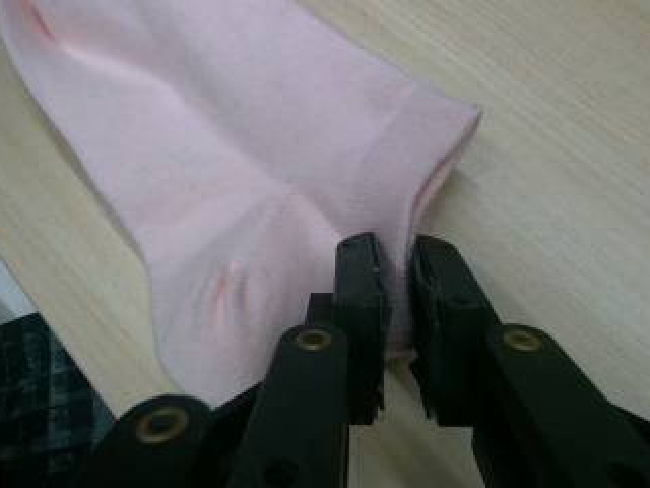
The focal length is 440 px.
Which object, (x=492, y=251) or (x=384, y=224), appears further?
(x=492, y=251)

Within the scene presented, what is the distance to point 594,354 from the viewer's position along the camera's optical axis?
0.103 metres

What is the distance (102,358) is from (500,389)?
10.7cm

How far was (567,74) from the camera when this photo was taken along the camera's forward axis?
0.123 metres

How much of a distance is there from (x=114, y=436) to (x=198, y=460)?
0.037 ft

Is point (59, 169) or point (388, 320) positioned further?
point (59, 169)

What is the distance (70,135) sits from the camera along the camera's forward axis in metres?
0.122

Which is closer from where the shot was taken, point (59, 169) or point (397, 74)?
point (397, 74)

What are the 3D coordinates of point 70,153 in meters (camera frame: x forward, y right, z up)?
(0.144, -0.080, 0.029)

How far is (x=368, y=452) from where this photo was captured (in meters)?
0.106

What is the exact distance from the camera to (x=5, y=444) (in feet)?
0.500

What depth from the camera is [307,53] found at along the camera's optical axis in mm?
111

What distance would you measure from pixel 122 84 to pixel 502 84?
0.108 meters

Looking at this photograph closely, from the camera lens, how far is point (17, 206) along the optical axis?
5.60 inches

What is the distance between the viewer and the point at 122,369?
0.404 ft

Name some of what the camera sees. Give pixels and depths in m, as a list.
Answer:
- sock (230, 184): 0.107 m

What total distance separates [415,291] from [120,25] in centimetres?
11.0

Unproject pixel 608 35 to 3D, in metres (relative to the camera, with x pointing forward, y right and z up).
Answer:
(0.124, 0.084, 0.062)
